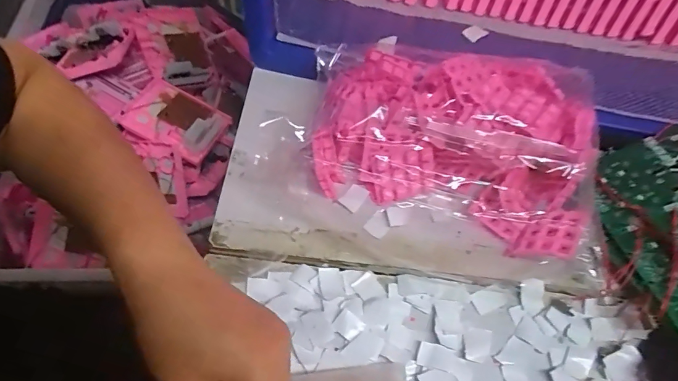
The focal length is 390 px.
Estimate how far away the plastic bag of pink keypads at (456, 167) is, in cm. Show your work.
Opposite edges: (309, 158), (598, 158)
Real size: about 27.1 cm
Apparent size = 598 - 309 = 289 px
Depth = focal length * real size / apparent size = 390 * 27.1 / 289 = 36.6 cm
